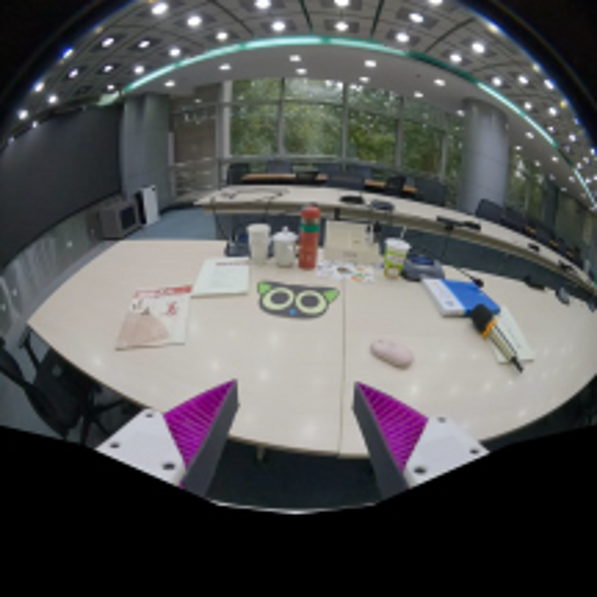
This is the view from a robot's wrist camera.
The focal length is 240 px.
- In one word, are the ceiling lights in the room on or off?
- On
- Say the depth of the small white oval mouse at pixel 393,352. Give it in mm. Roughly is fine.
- approx. 510 mm
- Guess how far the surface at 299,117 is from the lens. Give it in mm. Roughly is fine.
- approx. 4122 mm
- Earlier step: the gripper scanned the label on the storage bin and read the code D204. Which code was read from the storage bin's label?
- The code read from the storage bin's label was D204.
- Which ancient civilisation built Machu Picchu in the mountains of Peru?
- Machu Picchu was built by the Inca.
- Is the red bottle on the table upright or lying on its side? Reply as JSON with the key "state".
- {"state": "upright"}
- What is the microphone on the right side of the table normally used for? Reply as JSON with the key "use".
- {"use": "picking up a speaker's voice so it can be amplified or recorded"}
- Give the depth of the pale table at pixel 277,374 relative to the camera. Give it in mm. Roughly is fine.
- approx. 485 mm
